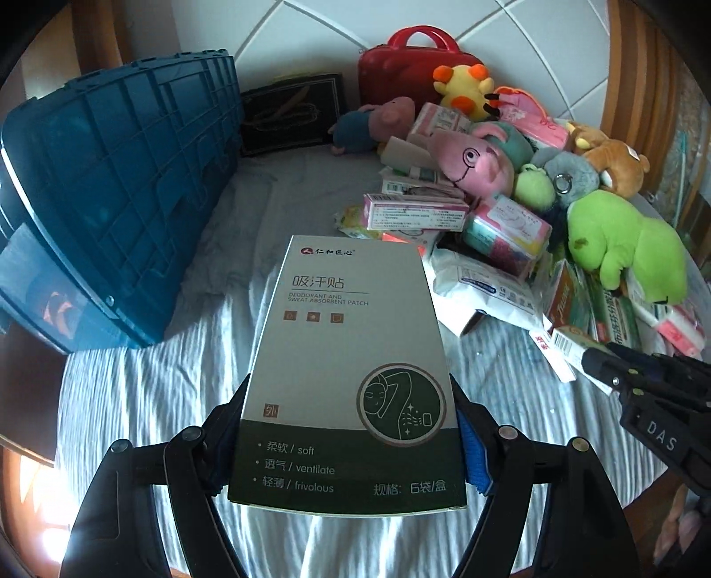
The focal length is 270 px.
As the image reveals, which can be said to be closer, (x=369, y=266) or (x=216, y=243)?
(x=369, y=266)

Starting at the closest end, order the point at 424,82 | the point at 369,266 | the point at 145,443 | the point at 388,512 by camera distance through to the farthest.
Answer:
the point at 388,512 → the point at 369,266 → the point at 145,443 → the point at 424,82

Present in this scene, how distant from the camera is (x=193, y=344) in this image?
277 mm

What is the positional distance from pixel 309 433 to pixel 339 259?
0.096 m

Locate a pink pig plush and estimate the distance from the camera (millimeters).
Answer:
(476, 160), 270 millimeters

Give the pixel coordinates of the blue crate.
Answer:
(120,187)

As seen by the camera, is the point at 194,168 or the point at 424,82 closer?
the point at 194,168

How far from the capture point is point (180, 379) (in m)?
0.251

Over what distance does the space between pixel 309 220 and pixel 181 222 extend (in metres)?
0.183

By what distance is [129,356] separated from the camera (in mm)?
275

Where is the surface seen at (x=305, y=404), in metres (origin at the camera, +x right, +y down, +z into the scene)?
(-0.015, 0.035, 0.089)

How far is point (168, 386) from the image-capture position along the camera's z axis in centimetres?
24.7

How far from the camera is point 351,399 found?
0.092 meters

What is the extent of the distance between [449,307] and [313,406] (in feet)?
0.591

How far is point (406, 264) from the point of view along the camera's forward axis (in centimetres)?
14.8

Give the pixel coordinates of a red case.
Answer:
[413,67]

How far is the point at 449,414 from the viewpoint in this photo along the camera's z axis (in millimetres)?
87

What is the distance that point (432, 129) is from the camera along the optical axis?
336 mm

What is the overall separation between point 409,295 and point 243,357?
0.638ft

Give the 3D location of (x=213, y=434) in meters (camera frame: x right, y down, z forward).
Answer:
(-0.042, 0.041, 0.071)
